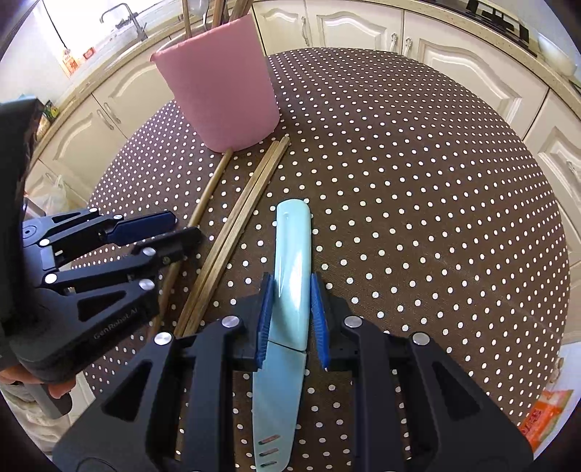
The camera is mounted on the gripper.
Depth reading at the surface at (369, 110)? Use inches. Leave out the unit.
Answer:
7.4
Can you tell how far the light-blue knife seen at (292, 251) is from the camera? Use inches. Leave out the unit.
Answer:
5.2
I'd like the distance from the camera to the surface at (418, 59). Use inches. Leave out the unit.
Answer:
16.3
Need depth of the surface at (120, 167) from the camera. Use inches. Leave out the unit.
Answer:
9.1
